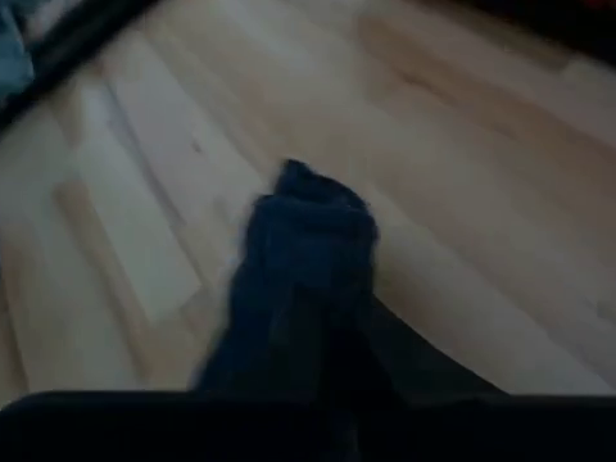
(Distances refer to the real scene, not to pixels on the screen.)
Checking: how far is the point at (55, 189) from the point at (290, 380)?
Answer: 35.8 cm.
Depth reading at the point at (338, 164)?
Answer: 26.1 cm.
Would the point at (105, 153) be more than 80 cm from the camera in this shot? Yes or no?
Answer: No.
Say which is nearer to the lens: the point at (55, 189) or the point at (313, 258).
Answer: The point at (313, 258).
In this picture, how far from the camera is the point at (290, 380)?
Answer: 6.0 cm.
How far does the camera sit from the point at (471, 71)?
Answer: 26.2 cm.
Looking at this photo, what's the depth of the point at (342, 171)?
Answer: 25.8 cm.
